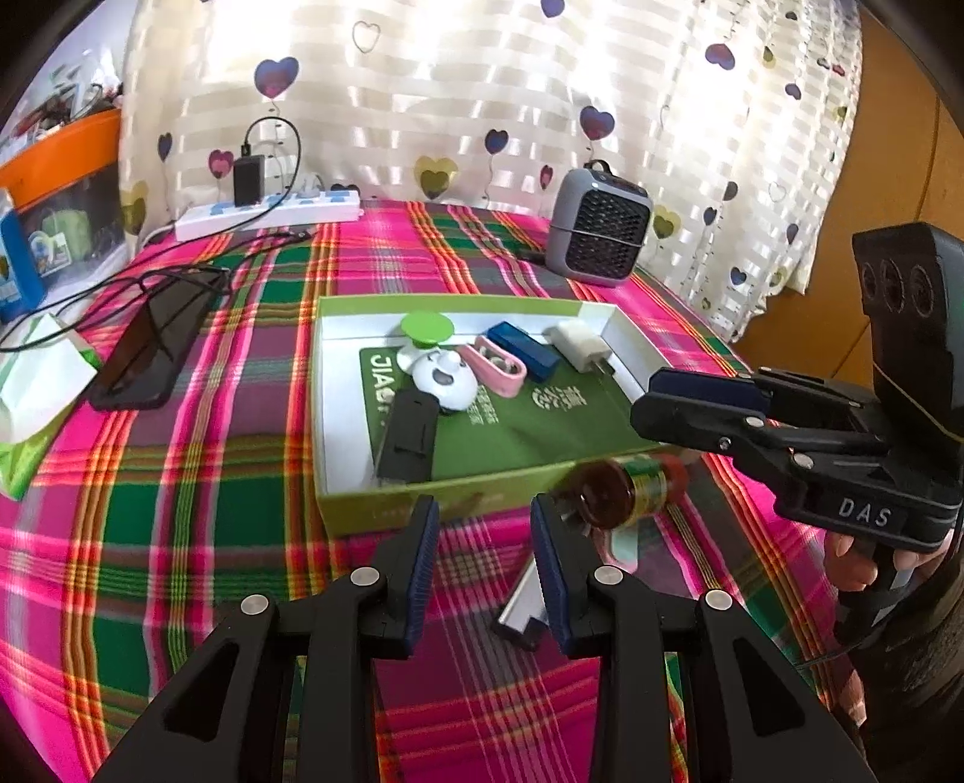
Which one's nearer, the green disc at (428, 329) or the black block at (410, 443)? the black block
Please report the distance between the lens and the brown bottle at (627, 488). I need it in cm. roughly 13.7 cm
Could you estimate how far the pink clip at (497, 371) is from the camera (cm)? roughly 22.4 cm
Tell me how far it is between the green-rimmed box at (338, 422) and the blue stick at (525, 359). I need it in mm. roughly 128 mm
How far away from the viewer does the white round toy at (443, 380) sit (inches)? roughly 8.0 in
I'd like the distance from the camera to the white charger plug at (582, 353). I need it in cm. roughly 26.1 cm
